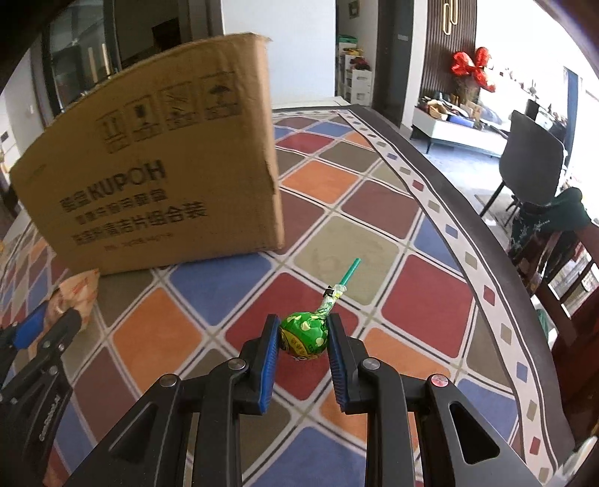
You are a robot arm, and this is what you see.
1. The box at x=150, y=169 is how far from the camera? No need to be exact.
Its depth is about 10 cm.
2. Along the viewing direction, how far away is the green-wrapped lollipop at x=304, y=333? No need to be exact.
About 10 cm.
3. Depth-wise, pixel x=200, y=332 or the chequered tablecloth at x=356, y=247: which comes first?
Pretty sure it's pixel x=200, y=332.
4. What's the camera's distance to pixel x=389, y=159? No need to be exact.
It's roughly 27 cm from the lens.
